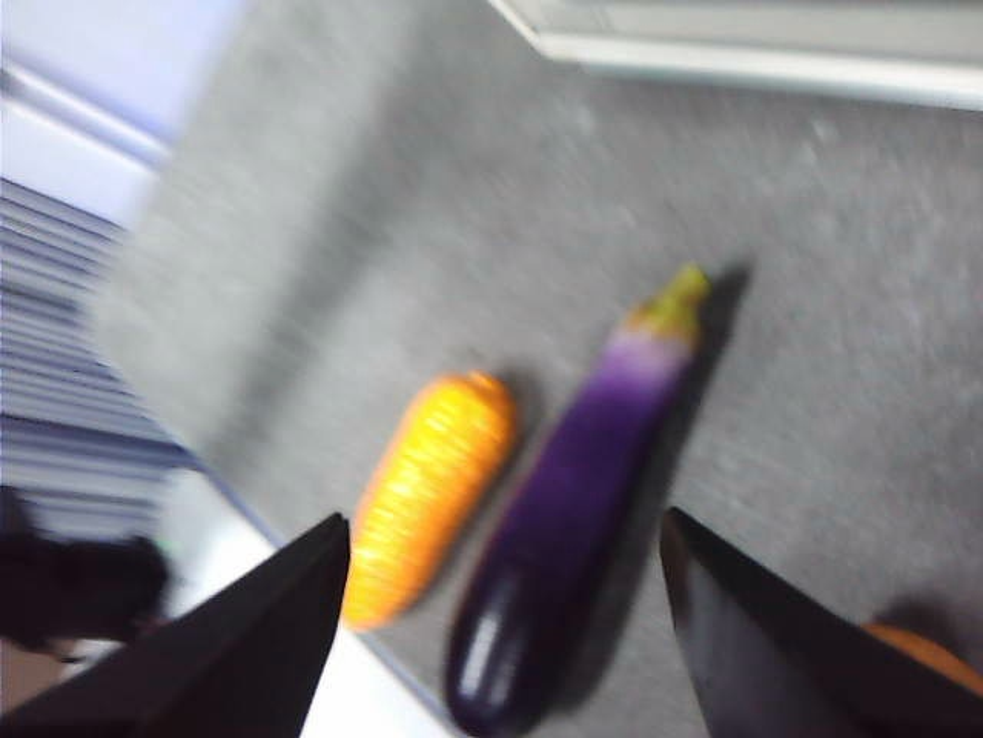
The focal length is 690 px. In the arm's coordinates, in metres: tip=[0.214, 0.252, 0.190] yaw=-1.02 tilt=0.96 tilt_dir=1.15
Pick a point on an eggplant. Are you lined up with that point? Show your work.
Eggplant: pixel (576, 509)
Where the gripper would land if it went straight down: (800, 588)
Offset right in the picture ~ -0.062 m
Offset up in the picture ~ 0.027 m
Picture right, in the arm's axes = (cos(yaw), sin(yaw)) = (cos(-1.02), sin(-1.02)) = (0.523, -0.852)
Picture up, in the arm's axes = (-sin(yaw), cos(yaw)) = (0.852, 0.523)
Move = offset right * picture right + offset up * picture up = -0.062 * (0.523, -0.852) + 0.027 * (0.852, 0.523) = (-0.009, 0.067) m
Target = tip + move = (0.214, 0.252) + (-0.009, 0.067) = (0.205, 0.319) m
Distance to move = sqrt((-0.009)**2 + 0.067**2) = 0.068 m
Lined up (within 0.02 m)? 0.068 >= 0.02, so no
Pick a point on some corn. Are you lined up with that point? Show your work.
Corn: pixel (423, 492)
Where the gripper would land if it went straight down: (800, 588)
Offset right in the picture ~ -0.148 m
Offset up in the picture ~ 0.044 m
Picture right, in the arm's axes = (cos(yaw), sin(yaw)) = (cos(-1.02), sin(-1.02)) = (0.523, -0.852)
Picture up, in the arm's axes = (-sin(yaw), cos(yaw)) = (0.852, 0.523)
Move = offset right * picture right + offset up * picture up = -0.148 * (0.523, -0.852) + 0.044 * (0.852, 0.523) = (-0.040, 0.149) m
Target = tip + move = (0.214, 0.252) + (-0.040, 0.149) = (0.174, 0.401) m
Distance to move = sqrt((-0.040)**2 + 0.149**2) = 0.154 m
Lined up (within 0.02 m)? 0.154 >= 0.02, so no
